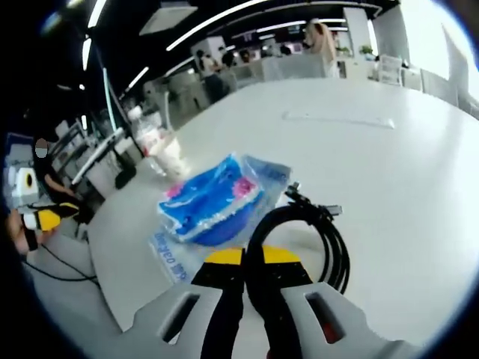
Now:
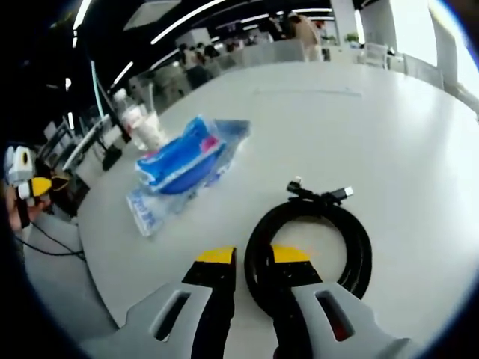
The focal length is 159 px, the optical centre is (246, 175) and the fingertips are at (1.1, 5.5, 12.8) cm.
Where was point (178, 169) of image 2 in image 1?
[210, 217]
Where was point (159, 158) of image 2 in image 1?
[186, 203]
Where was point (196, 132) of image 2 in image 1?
[229, 174]
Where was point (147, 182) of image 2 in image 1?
[173, 230]
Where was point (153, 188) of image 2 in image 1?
[181, 237]
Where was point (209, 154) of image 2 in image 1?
[245, 204]
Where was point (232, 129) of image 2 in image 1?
[270, 172]
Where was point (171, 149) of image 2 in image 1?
[200, 193]
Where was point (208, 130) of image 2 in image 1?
[242, 171]
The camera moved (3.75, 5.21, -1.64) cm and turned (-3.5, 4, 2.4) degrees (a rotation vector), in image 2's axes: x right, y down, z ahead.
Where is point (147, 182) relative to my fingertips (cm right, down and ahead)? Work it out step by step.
In image 1: (173, 230)
Lens distortion: too large to triangulate
Estimated depth ≈ 19.2 cm
Right of the camera ≈ -14.1 cm
Down from the camera ≈ 1.1 cm
Offset = (right, down, depth) - fingertips = (-14.1, 1.1, 19.2) - (1.1, 5.5, 12.8) = (-15.2, -4.4, 6.4) cm
Between the fingers? no
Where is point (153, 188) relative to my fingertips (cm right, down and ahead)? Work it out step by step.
In image 1: (181, 237)
Lens distortion: too large to triangulate
Estimated depth ≈ 19.1 cm
Right of the camera ≈ -12.8 cm
Down from the camera ≈ 1.9 cm
Offset = (right, down, depth) - fingertips = (-12.8, 1.9, 19.1) - (1.1, 5.5, 12.8) = (-13.9, -3.6, 6.3) cm
Between the fingers? no
